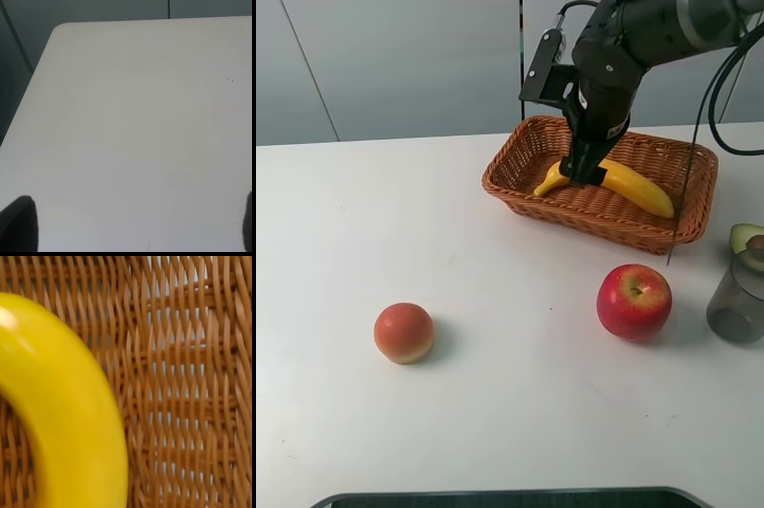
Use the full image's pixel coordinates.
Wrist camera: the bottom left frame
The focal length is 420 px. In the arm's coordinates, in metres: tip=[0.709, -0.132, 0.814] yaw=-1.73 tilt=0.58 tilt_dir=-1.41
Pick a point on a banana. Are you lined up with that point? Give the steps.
Banana: at (63, 417)
Where the gripper would land: (72, 446)
Gap right in the picture ~ -0.002 m
Gap up in the picture ~ 0.011 m
Picture right, in the arm's axes = (cos(yaw), sin(yaw)) = (cos(-1.73), sin(-1.73)) = (-0.159, -0.987)
Picture up, in the arm's axes = (-sin(yaw), cos(yaw)) = (0.987, -0.159)
Move = gap right * picture right + gap up * picture up = -0.002 * (-0.159, -0.987) + 0.011 * (0.987, -0.159) = (0.011, 0.000) m
Target = tip + move = (0.709, -0.132) + (0.011, 0.000) = (0.720, -0.132) m
Distance to move = sqrt(0.011**2 + 0.000**2) = 0.011 m
Lined up (within 0.02 m)? 0.011 < 0.02, so yes
